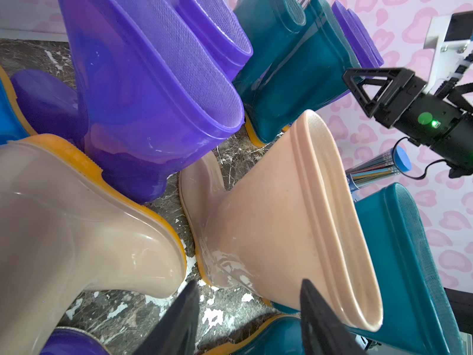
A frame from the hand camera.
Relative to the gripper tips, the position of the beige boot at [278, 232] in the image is higher.
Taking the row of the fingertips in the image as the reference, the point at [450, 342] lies below it.
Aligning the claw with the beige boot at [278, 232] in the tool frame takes 2.7cm right and 3.7cm down.
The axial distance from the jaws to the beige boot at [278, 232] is 7.9cm.
